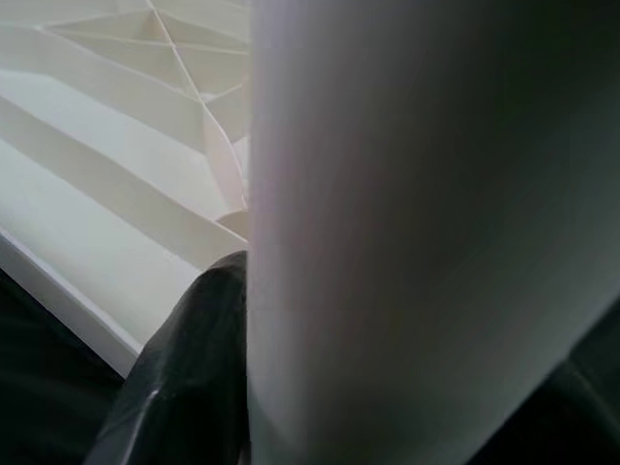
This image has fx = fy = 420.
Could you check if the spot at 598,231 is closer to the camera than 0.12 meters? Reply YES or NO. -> YES
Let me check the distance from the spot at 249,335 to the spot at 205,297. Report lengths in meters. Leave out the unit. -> 0.010
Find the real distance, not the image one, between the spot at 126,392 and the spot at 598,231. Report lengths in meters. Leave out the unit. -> 0.069
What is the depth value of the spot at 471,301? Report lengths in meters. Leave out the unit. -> 0.057
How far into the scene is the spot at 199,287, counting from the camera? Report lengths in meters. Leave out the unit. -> 0.070
